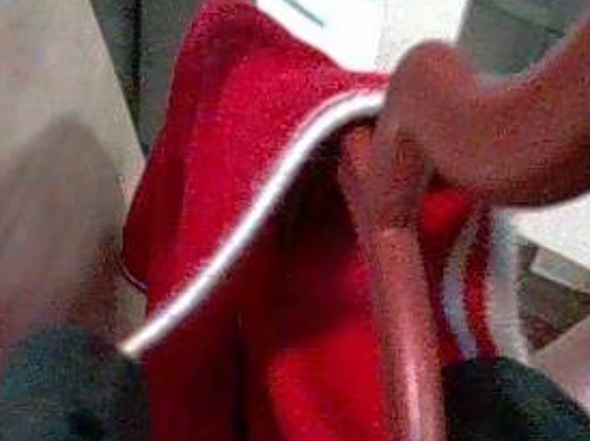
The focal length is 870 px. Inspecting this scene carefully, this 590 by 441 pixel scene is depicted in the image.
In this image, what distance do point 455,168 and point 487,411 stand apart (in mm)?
26

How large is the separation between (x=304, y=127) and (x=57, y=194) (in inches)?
9.50

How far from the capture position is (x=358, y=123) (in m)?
0.089

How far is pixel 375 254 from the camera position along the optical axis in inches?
3.29

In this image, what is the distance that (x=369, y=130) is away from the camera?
0.087m

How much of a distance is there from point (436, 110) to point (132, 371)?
0.038 meters

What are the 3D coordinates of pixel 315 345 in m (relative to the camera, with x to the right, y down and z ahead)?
(0.003, 0.016, 0.113)

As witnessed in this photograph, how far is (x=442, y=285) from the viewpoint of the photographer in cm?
8.9

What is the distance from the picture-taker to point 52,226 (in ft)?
1.043

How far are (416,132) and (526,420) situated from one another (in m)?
0.027

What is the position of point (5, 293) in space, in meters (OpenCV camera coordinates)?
(-0.099, 0.025, 0.290)

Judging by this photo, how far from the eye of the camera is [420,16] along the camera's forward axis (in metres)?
0.665

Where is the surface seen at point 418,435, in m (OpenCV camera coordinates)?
(0.011, 0.020, 0.080)

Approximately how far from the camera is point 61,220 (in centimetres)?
32.5

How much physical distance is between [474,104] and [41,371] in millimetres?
44

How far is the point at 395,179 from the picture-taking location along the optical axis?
79mm

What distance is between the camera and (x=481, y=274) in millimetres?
89
